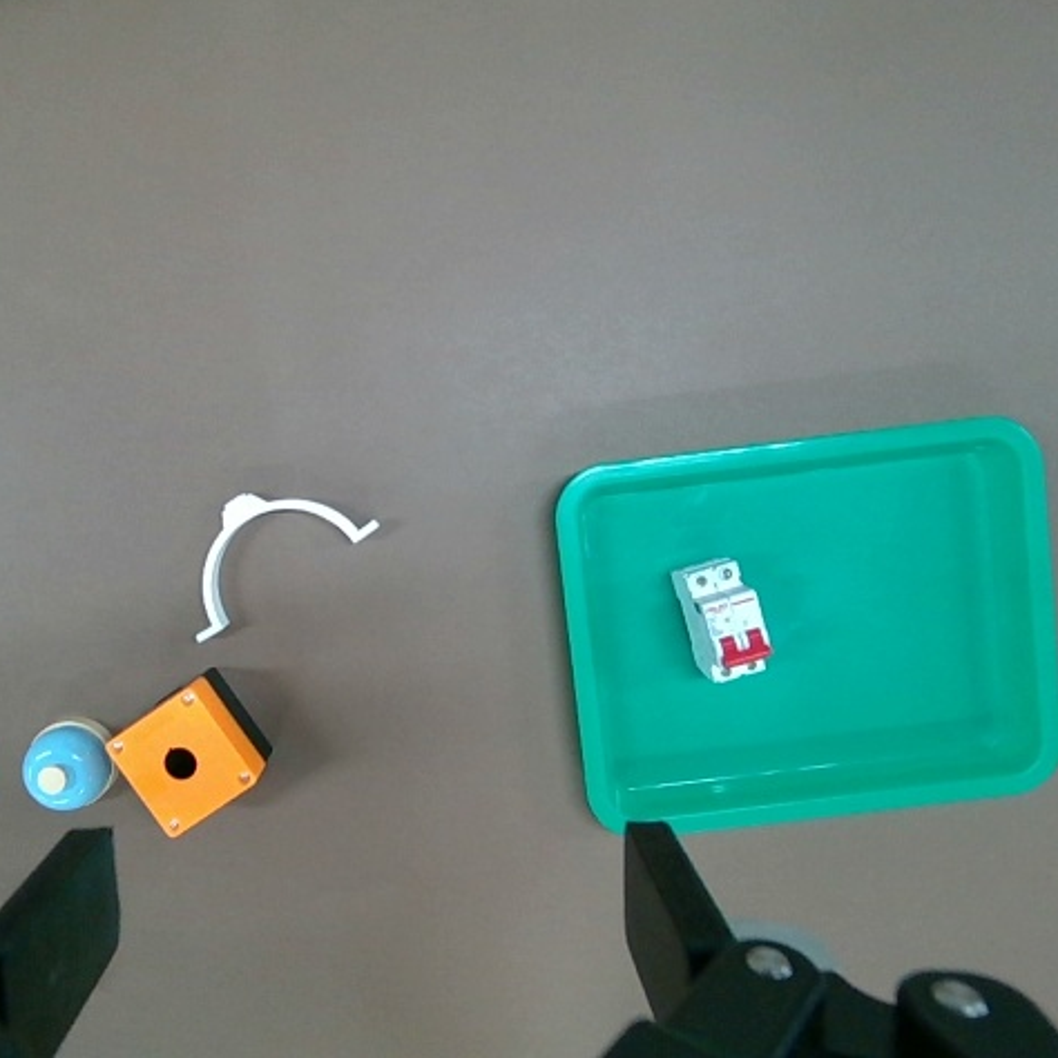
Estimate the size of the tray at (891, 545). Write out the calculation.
Physical size ≈ 33.4 cm
Edge pixels: (572, 657), (1053, 598)
Size in the image = sqrt((1053 - 572)^2 + (657 - 598)^2) = 485 px
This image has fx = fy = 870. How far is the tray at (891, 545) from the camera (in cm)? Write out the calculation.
Depth = focal length * physical size / size in the image = 870 * 33.4 / 485 = 59.9 cm
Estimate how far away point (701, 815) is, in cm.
60.7
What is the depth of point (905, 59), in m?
0.58
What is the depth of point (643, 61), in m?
0.59
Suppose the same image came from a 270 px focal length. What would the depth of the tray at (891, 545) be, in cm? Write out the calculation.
Depth = focal length * physical size / size in the image = 270 * 33.4 / 485 = 18.6 cm
